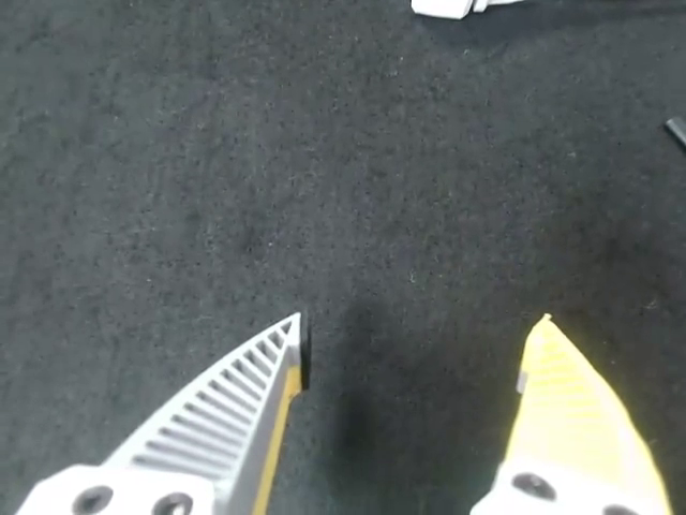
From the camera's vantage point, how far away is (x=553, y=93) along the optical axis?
0.171 metres

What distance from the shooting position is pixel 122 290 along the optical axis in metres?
0.156

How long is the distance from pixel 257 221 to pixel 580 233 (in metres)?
0.105

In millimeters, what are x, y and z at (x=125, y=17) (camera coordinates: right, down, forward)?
(-76, -86, 181)

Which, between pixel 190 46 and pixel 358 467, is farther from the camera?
pixel 190 46

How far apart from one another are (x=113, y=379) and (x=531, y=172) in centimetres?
14.9

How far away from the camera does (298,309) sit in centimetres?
15.3

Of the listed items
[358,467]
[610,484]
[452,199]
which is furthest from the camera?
[452,199]

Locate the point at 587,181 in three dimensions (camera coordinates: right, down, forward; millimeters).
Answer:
(85, -23, 163)

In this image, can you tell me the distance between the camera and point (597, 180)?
163mm

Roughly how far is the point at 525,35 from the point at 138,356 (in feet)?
0.565

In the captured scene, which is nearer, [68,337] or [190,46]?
[68,337]

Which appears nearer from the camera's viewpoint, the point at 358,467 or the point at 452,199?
the point at 358,467

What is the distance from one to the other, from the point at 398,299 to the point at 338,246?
2.6 cm

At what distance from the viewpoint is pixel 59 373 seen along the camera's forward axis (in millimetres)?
150

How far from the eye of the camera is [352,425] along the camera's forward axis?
145 millimetres

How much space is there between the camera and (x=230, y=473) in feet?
0.269

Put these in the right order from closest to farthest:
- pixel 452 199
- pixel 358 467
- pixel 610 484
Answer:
pixel 610 484 → pixel 358 467 → pixel 452 199

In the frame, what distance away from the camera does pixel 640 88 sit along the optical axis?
0.171m

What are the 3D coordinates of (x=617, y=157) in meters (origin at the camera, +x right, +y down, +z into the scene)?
(0.097, -0.032, 0.165)

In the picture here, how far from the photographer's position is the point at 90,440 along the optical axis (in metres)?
0.145

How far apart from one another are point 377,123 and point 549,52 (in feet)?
0.223

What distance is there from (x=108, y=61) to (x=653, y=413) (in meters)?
0.213
